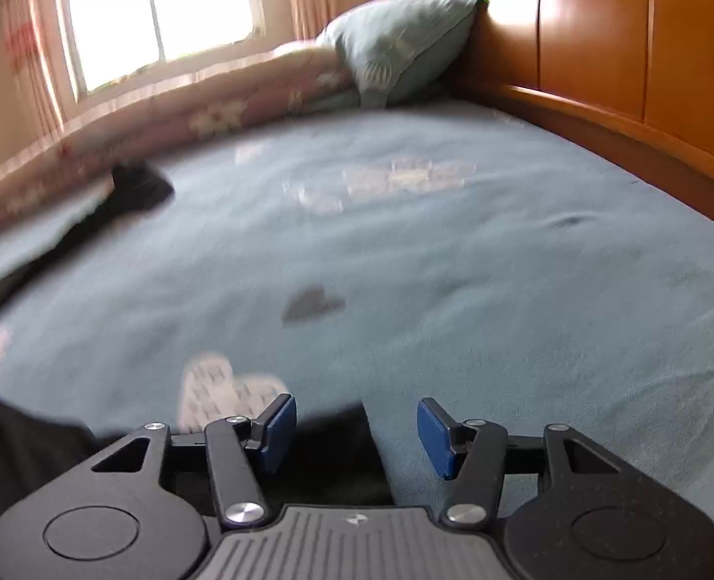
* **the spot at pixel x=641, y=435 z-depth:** 121 mm
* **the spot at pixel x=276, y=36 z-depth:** 1767 mm
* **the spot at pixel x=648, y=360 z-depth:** 150 mm
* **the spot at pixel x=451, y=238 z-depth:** 274 mm
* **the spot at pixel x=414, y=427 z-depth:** 153 mm
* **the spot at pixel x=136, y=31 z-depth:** 1561 mm
